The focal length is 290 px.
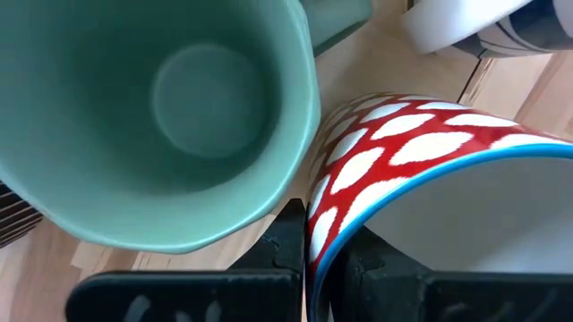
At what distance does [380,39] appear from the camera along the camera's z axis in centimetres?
20.9

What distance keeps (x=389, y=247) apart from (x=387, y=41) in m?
0.183

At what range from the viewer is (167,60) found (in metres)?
0.170

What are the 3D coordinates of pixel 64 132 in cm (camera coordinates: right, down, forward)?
(-7.8, -1.1, 9.9)

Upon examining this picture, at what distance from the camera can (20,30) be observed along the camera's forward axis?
0.087 metres

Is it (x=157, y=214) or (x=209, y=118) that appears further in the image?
(x=209, y=118)

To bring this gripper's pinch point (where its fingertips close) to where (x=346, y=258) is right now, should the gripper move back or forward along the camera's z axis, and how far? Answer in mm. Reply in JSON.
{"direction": "back", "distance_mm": 42}

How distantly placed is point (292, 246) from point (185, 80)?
0.143 m

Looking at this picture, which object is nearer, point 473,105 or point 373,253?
point 373,253

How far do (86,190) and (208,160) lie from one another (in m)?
0.086

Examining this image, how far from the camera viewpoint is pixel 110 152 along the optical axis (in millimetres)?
116

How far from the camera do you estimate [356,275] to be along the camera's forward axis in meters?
0.062

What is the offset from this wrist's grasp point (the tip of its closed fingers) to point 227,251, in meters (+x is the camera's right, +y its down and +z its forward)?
(-0.059, 0.052, 0.123)

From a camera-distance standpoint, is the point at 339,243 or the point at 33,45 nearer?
the point at 339,243

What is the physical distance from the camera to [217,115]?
0.596 feet

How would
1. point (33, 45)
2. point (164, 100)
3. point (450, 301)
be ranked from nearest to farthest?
point (450, 301) → point (33, 45) → point (164, 100)

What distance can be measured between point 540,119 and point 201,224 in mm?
276

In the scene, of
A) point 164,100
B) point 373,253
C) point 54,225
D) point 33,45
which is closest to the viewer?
point 373,253

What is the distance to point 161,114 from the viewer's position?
0.573ft

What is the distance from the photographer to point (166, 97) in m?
0.175

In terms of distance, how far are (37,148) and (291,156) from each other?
7.6 centimetres

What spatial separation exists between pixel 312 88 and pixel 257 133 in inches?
4.48

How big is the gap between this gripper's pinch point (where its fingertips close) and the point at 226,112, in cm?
10.1

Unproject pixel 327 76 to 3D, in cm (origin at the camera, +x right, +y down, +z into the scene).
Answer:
(2.8, -6.3, 21.0)

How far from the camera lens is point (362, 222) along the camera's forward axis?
6.6cm

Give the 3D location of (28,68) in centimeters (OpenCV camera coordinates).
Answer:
(-8.2, -3.0, 9.1)

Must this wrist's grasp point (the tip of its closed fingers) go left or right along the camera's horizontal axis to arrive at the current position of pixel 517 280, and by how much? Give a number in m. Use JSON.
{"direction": "right", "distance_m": 0.018}
